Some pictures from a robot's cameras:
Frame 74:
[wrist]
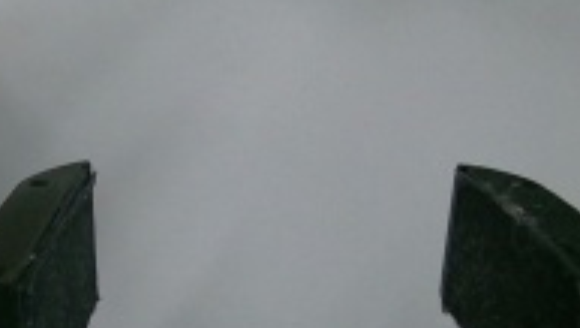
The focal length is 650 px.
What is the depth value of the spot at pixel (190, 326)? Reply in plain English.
Seen from the camera, the spot at pixel (190, 326) lies at a depth of 7.0 inches.
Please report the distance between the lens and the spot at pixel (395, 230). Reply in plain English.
Looking through the camera, the spot at pixel (395, 230) is about 8.5 inches away.
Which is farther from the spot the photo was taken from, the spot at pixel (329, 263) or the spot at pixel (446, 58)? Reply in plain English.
Between the spot at pixel (329, 263) and the spot at pixel (446, 58), the one lying at greater depth is the spot at pixel (446, 58).
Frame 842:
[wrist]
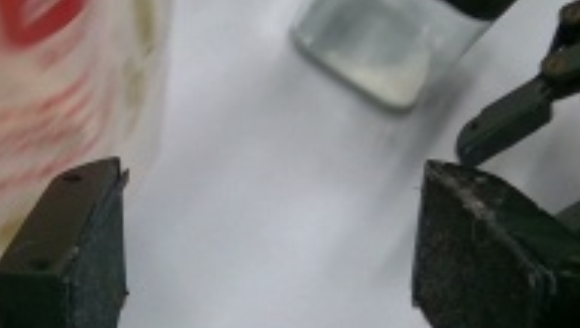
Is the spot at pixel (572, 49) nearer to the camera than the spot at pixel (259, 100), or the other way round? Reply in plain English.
Of the spot at pixel (572, 49) and the spot at pixel (259, 100), the one nearer the lens is the spot at pixel (572, 49).
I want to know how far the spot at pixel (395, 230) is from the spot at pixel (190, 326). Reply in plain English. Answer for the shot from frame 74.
The distance from the spot at pixel (395, 230) to the spot at pixel (190, 326) is 3.0 inches.
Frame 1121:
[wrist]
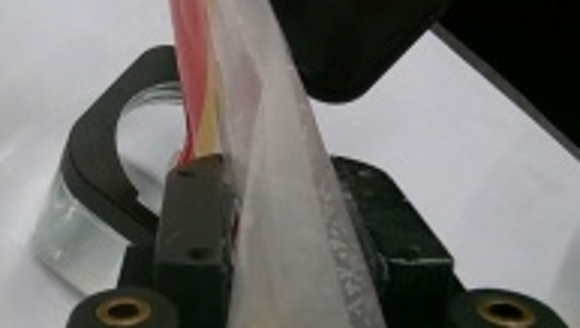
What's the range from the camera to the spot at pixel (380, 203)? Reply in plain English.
From where the picture was taken, the spot at pixel (380, 203) is about 3.8 inches away.
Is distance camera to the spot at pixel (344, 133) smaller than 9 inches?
no
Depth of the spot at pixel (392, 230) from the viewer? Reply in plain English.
In camera coordinates, the spot at pixel (392, 230) has a depth of 3.5 inches.
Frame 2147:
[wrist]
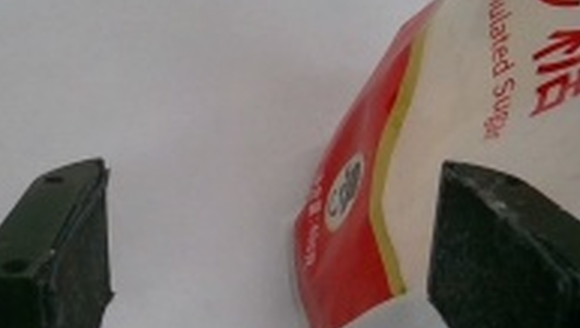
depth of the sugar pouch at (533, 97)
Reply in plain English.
The sugar pouch at (533, 97) lies at roughly 5.3 inches from the camera.
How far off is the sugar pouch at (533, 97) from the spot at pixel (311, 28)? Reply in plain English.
Between the spot at pixel (311, 28) and the sugar pouch at (533, 97), the distance is 5.4 inches.
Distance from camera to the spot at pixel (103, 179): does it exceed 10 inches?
no
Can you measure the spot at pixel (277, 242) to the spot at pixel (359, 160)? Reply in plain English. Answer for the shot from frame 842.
The spot at pixel (359, 160) lies at a distance from the spot at pixel (277, 242) of about 2.4 inches.
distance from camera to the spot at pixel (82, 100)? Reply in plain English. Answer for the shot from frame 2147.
Looking through the camera, the spot at pixel (82, 100) is about 8.1 inches away.
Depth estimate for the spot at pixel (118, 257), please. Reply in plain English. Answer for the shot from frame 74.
The camera's distance to the spot at pixel (118, 257) comes out to 7.1 inches.
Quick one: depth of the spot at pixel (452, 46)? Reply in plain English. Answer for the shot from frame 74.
Measured from the camera, the spot at pixel (452, 46) is 10.2 inches away.
